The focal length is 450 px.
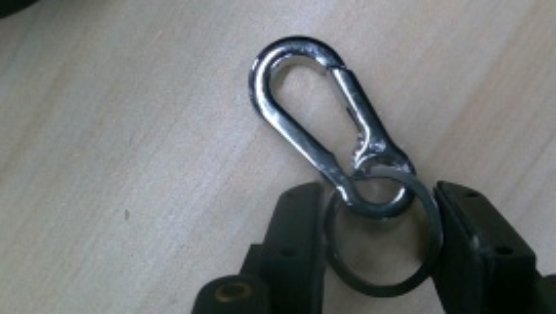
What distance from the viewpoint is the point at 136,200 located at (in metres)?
0.12

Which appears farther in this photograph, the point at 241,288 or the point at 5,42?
the point at 5,42

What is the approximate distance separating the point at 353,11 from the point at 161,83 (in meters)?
0.05

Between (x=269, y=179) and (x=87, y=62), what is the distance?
52 millimetres

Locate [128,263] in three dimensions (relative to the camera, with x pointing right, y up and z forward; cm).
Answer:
(-3.7, -2.7, 11.5)

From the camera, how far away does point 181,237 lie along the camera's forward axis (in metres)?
0.11

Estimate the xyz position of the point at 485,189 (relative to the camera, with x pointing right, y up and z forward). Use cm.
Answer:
(5.1, -0.8, 10.4)

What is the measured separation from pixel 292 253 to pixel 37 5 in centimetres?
9.0

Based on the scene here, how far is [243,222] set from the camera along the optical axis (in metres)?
0.11

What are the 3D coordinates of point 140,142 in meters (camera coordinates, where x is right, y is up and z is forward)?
(-0.033, 0.003, 0.114)

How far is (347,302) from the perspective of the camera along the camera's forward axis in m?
0.11

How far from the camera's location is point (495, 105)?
0.342 ft

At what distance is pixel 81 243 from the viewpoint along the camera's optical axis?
4.58 inches

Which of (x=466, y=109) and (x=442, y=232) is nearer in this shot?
(x=442, y=232)

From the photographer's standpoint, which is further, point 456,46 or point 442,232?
point 456,46

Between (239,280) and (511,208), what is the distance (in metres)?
0.07

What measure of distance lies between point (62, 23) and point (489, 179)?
11.0 cm

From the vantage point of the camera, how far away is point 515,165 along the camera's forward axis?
0.339ft

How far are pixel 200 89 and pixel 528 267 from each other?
0.08 m

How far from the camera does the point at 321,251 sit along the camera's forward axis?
0.08 meters

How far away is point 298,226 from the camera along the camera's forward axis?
7.9 centimetres
